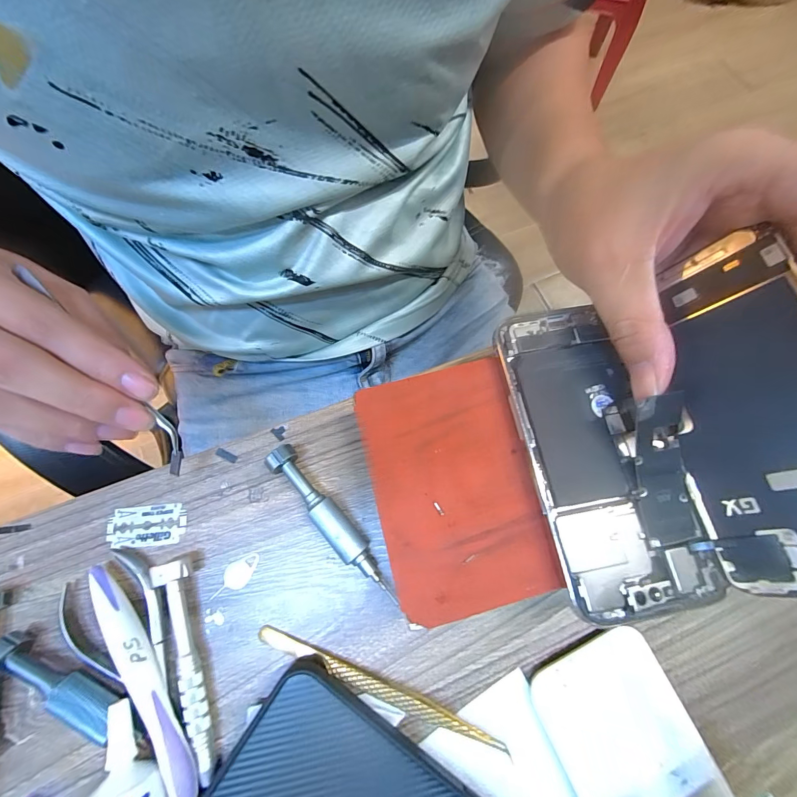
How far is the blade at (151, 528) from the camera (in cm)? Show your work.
Edges: (106, 531), (187, 523)
Real size parallel to the image plane: about 4.5 cm
Apparent size = sqrt((187 - 106)^2 + (531 - 523)^2) = 81 px
Focal length: about 370 px
Distance = focal length * real size / apparent size = 370 * 4.5 / 81 = 20.6 cm
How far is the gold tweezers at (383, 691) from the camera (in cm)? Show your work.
Edges: (258, 633), (507, 748)
Real size parallel to the image plane: about 13.6 cm
Apparent size = sqrt((507 - 258)^2 + (748 - 633)^2) = 274 px
Distance = focal length * real size / apparent size = 370 * 13.6 / 274 = 18.4 cm
